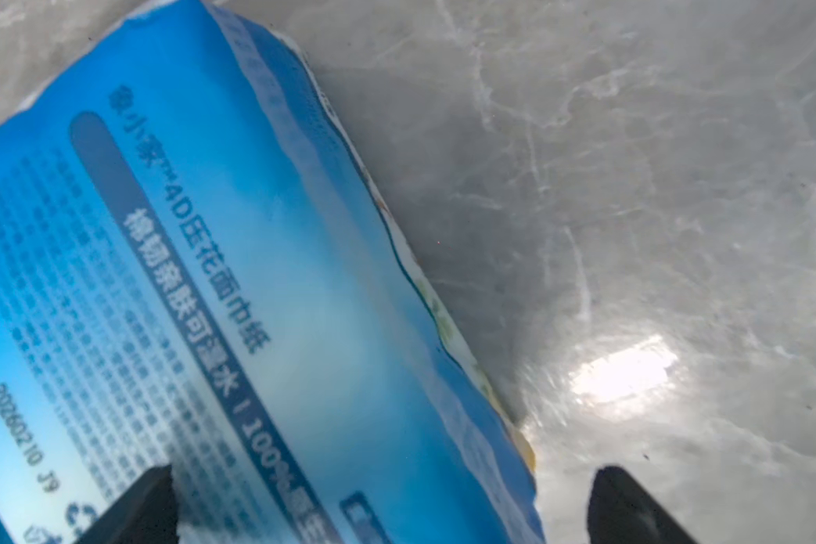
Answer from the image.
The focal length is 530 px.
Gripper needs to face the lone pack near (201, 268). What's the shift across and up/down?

3.4 cm left; 3.5 cm up

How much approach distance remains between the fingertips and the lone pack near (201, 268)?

1.7 cm

